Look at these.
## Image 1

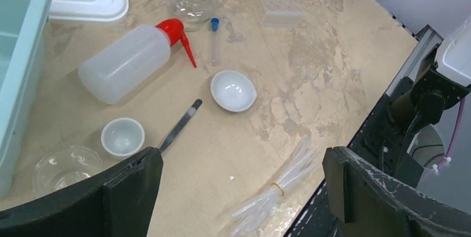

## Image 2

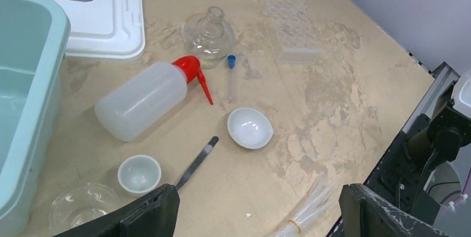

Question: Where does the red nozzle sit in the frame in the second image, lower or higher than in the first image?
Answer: lower

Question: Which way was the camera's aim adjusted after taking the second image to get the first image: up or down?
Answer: down

